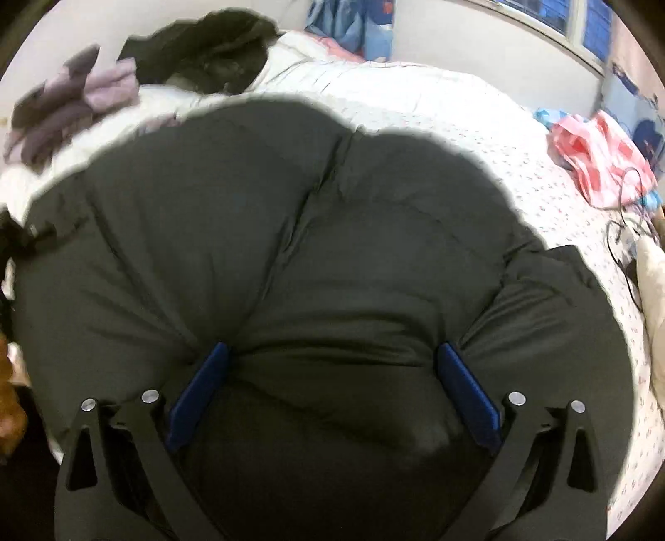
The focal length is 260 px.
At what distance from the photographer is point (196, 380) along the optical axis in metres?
0.085

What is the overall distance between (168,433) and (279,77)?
2.919ft

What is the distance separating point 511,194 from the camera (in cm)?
32.7

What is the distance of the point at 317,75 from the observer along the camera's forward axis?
613 mm

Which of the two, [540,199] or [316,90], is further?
[316,90]

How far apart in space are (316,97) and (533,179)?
53.9 cm

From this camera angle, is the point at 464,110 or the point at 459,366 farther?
the point at 464,110

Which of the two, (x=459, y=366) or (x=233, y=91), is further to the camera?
(x=233, y=91)

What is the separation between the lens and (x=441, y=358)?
0.110 m

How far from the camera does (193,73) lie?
1.708 feet

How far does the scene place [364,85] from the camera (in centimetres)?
58.0

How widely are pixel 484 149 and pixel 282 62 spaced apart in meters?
0.686

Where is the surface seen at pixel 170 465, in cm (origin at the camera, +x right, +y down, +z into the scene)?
(-4.0, 4.8, 4.1)

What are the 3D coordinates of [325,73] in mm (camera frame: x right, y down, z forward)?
(-13, -612, 616)

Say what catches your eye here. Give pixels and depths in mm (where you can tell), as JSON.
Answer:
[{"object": "coat", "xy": [290, 249]}, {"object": "thin cable", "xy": [620, 209]}, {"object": "purple garment", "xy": [75, 108]}, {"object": "white quilt", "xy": [395, 87], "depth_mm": 574}, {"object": "pink cloth", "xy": [602, 158]}, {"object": "black garment", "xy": [207, 54]}]

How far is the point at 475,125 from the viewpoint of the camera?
47.3 cm

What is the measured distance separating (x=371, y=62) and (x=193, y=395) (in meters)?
1.052

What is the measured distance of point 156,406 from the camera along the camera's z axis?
6.4cm
